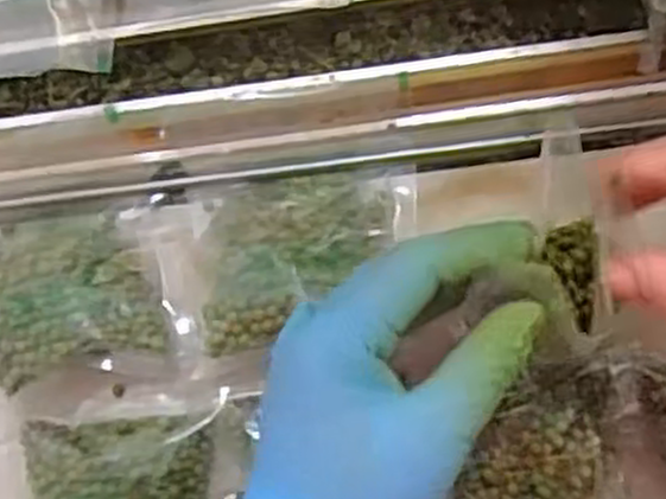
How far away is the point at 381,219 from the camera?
1.340ft

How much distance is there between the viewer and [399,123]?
41.4cm

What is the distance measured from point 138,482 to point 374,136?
180mm

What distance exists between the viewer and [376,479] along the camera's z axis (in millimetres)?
302

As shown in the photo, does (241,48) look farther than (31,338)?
Yes

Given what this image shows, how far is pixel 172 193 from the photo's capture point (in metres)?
0.423

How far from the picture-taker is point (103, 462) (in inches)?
16.01

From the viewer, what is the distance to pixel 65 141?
1.350ft

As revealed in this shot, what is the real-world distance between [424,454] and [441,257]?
0.064 meters

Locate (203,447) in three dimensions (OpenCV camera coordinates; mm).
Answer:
(-57, 87, 419)

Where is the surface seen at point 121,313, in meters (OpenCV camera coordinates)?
(-0.089, 0.027, 0.399)

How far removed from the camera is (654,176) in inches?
11.95

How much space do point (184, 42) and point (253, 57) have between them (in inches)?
1.28

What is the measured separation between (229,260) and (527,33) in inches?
6.81

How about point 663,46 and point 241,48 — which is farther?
point 241,48

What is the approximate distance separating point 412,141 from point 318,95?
47mm

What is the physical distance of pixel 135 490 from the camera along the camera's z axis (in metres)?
0.407

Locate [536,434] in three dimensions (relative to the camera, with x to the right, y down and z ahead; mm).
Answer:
(85, 77, 397)

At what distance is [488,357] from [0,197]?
0.780 feet

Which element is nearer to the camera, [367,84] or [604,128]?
[367,84]

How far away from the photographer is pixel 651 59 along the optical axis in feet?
1.309
